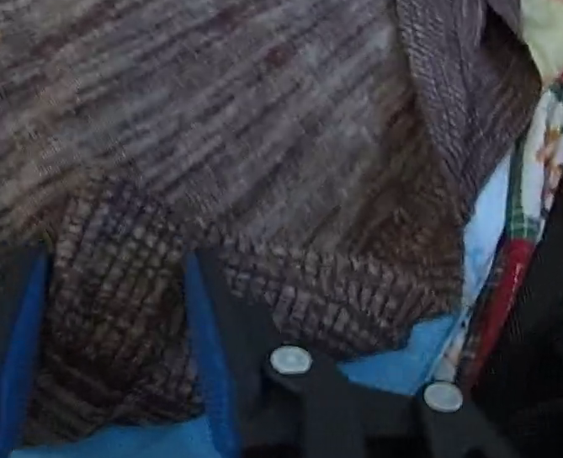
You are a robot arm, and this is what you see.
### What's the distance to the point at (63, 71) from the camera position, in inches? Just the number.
4.8

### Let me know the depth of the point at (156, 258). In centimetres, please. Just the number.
12.0

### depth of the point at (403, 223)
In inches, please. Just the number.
6.9

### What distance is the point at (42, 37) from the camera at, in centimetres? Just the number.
12.1

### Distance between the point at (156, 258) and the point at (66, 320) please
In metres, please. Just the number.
0.026

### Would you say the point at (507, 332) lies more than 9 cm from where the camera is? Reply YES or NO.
YES

